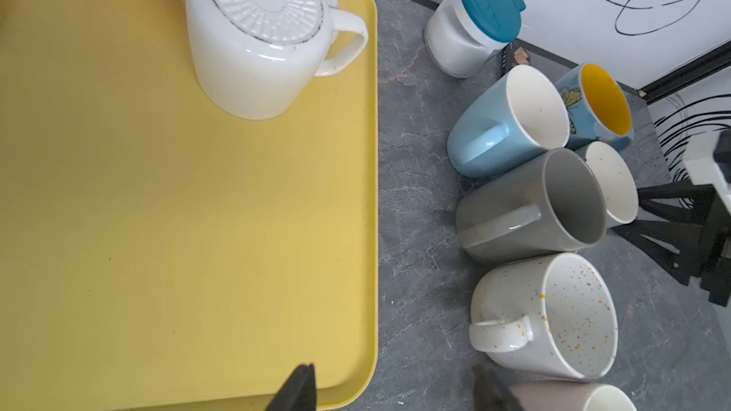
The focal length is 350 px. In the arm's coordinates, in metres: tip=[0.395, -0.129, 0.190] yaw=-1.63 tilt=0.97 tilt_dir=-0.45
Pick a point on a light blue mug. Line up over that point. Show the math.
Light blue mug: at (514, 123)
Going straight down, the gripper lands at: (262, 357)
Error right in the picture ~ 0.163 m
Error up in the picture ~ 0.166 m
Picture right, in the arm's axes = (cos(yaw), sin(yaw)) = (cos(-1.63), sin(-1.63)) = (-0.059, -0.998)
Picture up, in the arm's axes = (-sin(yaw), cos(yaw)) = (0.998, -0.059)
Move = error right * picture right + error up * picture up = 0.163 * (-0.059, -0.998) + 0.166 * (0.998, -0.059) = (0.156, -0.172) m
Goal = tip + move = (0.395, -0.129) + (0.156, -0.172) = (0.551, -0.301) m
Length of the move = sqrt(0.156**2 + (-0.172)**2) = 0.232 m
Already lined up (within 0.02 m)? 0.232 >= 0.02, so no
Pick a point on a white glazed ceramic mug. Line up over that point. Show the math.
White glazed ceramic mug: at (542, 327)
Going straight down, the gripper lands at: (262, 357)
Error right in the picture ~ 0.176 m
Error up in the picture ~ 0.016 m
Picture right, in the arm's axes = (cos(yaw), sin(yaw)) = (cos(-1.63), sin(-1.63)) = (-0.059, -0.998)
Picture up, in the arm's axes = (-sin(yaw), cos(yaw)) = (0.998, -0.059)
Move = error right * picture right + error up * picture up = 0.176 * (-0.059, -0.998) + 0.016 * (0.998, -0.059) = (0.006, -0.177) m
Goal = tip + move = (0.395, -0.129) + (0.006, -0.177) = (0.401, -0.306) m
Length of the move = sqrt(0.006**2 + (-0.177)**2) = 0.177 m
Already lined up (within 0.02 m)? 0.177 >= 0.02, so no
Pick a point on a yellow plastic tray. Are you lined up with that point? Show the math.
Yellow plastic tray: at (140, 240)
Going straight down, the gripper lands at: (262, 357)
Error right in the picture ~ -0.084 m
Error up in the picture ~ 0.066 m
Picture right, in the arm's axes = (cos(yaw), sin(yaw)) = (cos(-1.63), sin(-1.63)) = (-0.059, -0.998)
Picture up, in the arm's axes = (-sin(yaw), cos(yaw)) = (0.998, -0.059)
Move = error right * picture right + error up * picture up = -0.084 * (-0.059, -0.998) + 0.066 * (0.998, -0.059) = (0.071, 0.080) m
Goal = tip + move = (0.395, -0.129) + (0.071, 0.080) = (0.466, -0.049) m
Length of the move = sqrt(0.071**2 + 0.080**2) = 0.107 m
Lined up (within 0.02 m)? 0.107 >= 0.02, so no
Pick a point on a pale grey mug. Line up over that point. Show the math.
Pale grey mug: at (535, 212)
Going straight down, the gripper lands at: (262, 357)
Error right in the picture ~ 0.171 m
Error up in the picture ~ 0.093 m
Picture right, in the arm's axes = (cos(yaw), sin(yaw)) = (cos(-1.63), sin(-1.63)) = (-0.059, -0.998)
Picture up, in the arm's axes = (-sin(yaw), cos(yaw)) = (0.998, -0.059)
Move = error right * picture right + error up * picture up = 0.171 * (-0.059, -0.998) + 0.093 * (0.998, -0.059) = (0.083, -0.176) m
Goal = tip + move = (0.395, -0.129) + (0.083, -0.176) = (0.478, -0.305) m
Length of the move = sqrt(0.083**2 + (-0.176)**2) = 0.195 m
Already lined up (within 0.02 m)? 0.195 >= 0.02, so no
